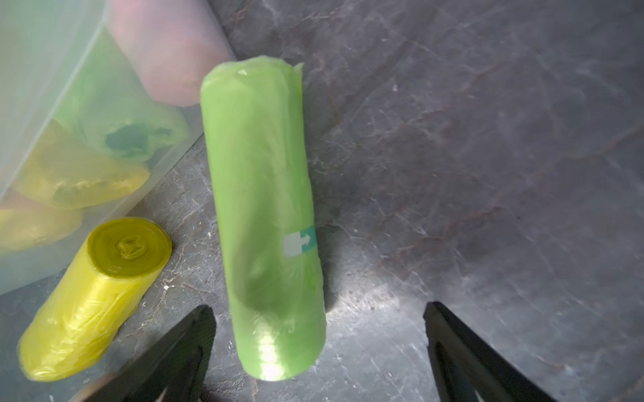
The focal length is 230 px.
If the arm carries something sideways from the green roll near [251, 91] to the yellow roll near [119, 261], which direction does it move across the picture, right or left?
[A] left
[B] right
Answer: [A]
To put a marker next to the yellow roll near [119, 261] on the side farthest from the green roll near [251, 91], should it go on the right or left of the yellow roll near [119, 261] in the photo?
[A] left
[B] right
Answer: [A]
